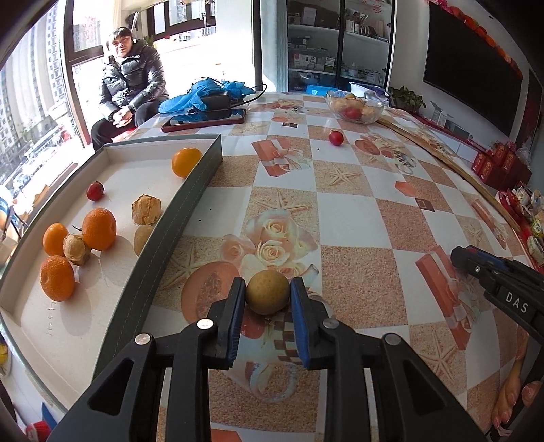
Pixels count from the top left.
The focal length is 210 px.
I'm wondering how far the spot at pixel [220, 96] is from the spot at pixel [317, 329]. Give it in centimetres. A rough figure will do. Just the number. 45
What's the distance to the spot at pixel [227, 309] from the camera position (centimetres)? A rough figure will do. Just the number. 9
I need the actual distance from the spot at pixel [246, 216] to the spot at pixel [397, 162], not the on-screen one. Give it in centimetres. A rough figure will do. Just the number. 24
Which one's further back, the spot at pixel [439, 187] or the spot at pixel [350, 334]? spot at pixel [439, 187]
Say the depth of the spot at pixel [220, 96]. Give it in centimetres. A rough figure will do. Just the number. 36
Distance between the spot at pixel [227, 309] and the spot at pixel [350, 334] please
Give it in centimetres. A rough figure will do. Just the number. 5
